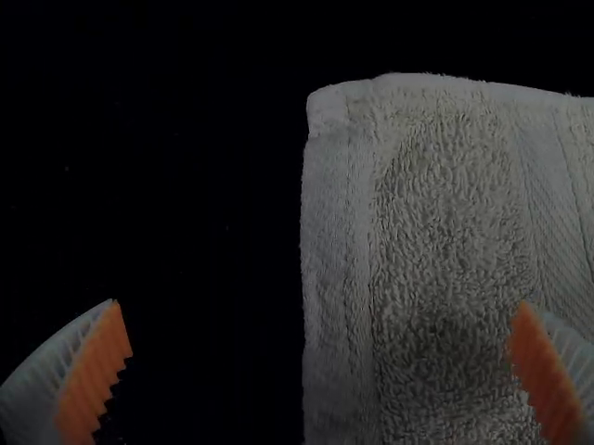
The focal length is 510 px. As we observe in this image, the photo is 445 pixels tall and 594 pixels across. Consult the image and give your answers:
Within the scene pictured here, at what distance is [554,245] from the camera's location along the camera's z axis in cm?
13.3

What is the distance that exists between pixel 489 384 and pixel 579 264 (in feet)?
0.15

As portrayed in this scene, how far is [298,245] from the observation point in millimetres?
132

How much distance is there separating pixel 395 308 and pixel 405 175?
3.6cm

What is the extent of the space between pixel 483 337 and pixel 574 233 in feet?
0.14

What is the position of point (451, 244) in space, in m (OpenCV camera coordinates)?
(0.034, 0.003, 0.132)

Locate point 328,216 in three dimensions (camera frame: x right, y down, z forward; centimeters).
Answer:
(0.1, -0.4, 13.4)

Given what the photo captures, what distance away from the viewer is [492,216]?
135mm

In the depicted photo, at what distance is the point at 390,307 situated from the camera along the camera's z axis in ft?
0.42

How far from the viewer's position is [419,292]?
0.13 metres

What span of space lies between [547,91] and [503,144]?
0.03 metres

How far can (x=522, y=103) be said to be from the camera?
0.483 ft

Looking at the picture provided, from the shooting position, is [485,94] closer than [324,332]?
No

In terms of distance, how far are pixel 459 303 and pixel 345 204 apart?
4.0 cm

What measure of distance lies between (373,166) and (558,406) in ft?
0.26

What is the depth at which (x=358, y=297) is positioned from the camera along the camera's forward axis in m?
0.13

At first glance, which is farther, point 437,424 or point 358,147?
point 358,147

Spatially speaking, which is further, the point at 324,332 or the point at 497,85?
the point at 497,85

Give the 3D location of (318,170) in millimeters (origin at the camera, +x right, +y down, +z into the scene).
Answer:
(-1, -17, 138)

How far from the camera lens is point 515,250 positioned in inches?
5.20

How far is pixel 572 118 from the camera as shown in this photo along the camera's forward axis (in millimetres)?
147
